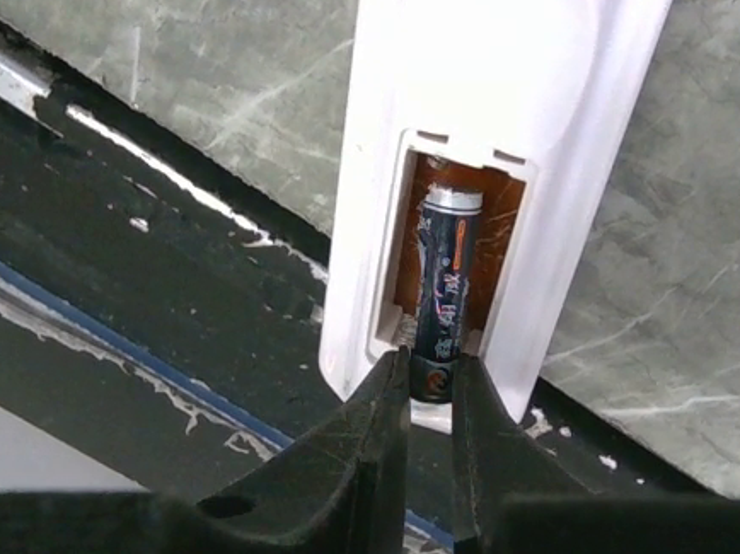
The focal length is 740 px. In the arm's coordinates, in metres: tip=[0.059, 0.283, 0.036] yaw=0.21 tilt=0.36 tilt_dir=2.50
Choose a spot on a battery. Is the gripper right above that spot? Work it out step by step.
Battery: at (450, 208)
Spot straight below the gripper: (464, 294)
Gap right in the picture ~ 0.004 m
Gap up in the picture ~ 0.037 m
Picture right, in the arm's axes = (cos(yaw), sin(yaw)) = (cos(0.21), sin(0.21)) = (0.978, 0.208)
Picture up, in the arm's axes = (-sin(yaw), cos(yaw)) = (-0.208, 0.978)
Move = gap right * picture right + gap up * picture up = 0.004 * (0.978, 0.208) + 0.037 * (-0.208, 0.978) = (-0.004, 0.037) m
Goal = tip + move = (0.059, 0.283) + (-0.004, 0.037) = (0.055, 0.320) m
Distance to move = sqrt((-0.004)**2 + 0.037**2) = 0.037 m
Lined up (within 0.02 m)? 0.037 >= 0.02, so no
